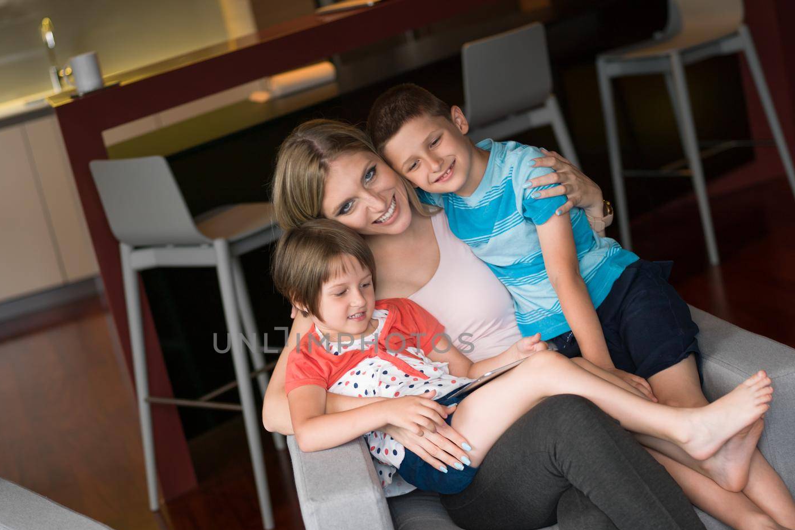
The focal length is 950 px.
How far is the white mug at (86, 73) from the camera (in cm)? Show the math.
Edge pixels: (81, 53), (91, 91)
Real size ≈ 10.6 cm
Size in pixels = √((91 − 81)² + (91 − 53)²) = 39 px
Distance from the camera = focal length × real size / size in pixels = 950 × 10.6 / 39 = 258.2 cm
